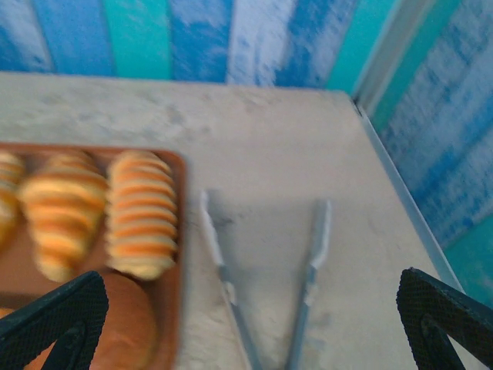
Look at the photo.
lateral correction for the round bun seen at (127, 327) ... left
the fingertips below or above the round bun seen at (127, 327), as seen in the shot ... above
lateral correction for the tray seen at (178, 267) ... left
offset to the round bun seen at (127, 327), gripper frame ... 9.3 cm to the left, 12.9 cm down, 7.9 cm forward
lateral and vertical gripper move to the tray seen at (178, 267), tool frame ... 7.1 cm to the left, 13.7 cm down
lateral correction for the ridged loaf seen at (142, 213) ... left
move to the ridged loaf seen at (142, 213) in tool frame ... 10.5 cm to the left, 8.7 cm down, 17.3 cm forward
